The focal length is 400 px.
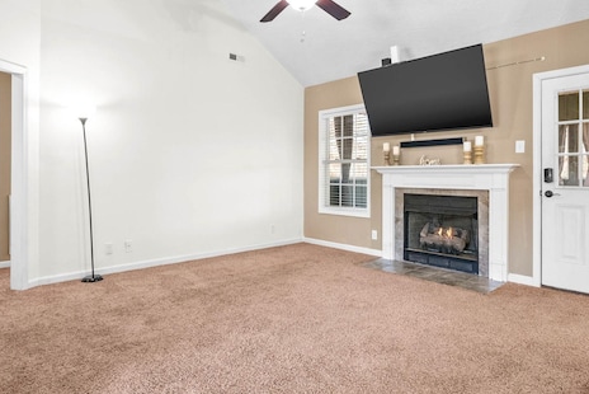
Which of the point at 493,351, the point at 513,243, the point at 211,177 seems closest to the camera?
the point at 493,351

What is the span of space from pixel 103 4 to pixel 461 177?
4.39 m

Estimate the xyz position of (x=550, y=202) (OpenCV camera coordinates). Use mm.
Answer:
(2504, 49, 3910)

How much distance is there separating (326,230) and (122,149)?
122 inches

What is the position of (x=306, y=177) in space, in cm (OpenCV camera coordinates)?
(19, -33, 636)

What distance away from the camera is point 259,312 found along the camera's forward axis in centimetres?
327

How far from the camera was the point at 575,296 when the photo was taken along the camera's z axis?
367cm

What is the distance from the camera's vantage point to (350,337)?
9.10ft

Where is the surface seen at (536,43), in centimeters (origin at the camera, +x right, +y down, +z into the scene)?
(241, -153, 387)

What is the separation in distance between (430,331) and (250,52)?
436 centimetres

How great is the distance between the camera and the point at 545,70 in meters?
3.83

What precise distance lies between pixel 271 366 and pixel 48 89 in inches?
136

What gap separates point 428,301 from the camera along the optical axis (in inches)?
139

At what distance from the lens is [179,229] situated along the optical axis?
16.4 ft

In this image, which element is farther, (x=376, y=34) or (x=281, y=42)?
(x=281, y=42)

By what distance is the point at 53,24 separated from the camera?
3.88 metres

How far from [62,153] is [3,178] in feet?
4.46

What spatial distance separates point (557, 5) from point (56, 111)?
491cm

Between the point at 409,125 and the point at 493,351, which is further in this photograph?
the point at 409,125

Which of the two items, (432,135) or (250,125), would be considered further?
(250,125)

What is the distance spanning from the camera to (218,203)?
211 inches

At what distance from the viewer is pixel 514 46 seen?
4020 millimetres

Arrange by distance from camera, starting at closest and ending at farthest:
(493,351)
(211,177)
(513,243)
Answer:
(493,351), (513,243), (211,177)
